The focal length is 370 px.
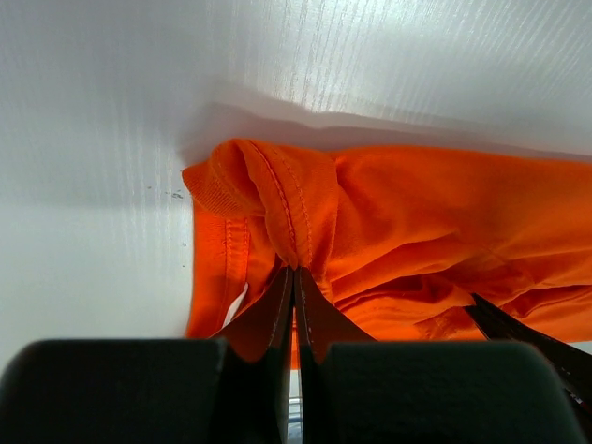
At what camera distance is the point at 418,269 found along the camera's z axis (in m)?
0.20

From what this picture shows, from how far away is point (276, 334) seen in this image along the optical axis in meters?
0.08

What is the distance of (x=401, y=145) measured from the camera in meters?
0.16

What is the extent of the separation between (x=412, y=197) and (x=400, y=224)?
1.5cm

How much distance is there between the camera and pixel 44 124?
13.0 centimetres

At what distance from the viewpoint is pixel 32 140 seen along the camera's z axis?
0.13 meters

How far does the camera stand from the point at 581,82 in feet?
0.50

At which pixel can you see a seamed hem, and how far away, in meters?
(294, 229), 0.142 meters

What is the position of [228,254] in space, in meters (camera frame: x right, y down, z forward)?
(-0.036, 0.017, 0.189)

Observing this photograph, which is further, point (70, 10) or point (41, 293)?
point (41, 293)

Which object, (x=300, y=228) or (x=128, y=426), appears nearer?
(x=128, y=426)

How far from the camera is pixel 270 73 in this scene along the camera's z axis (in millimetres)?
131

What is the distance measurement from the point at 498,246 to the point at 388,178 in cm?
9.5

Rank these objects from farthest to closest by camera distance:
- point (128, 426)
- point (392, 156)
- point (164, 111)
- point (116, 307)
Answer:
point (116, 307), point (392, 156), point (164, 111), point (128, 426)

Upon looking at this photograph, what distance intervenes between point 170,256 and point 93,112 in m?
0.09

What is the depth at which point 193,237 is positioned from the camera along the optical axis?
0.603 ft

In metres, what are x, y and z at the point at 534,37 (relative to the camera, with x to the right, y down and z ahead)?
(0.089, -0.069, 0.135)

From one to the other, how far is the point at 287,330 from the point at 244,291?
12.7cm
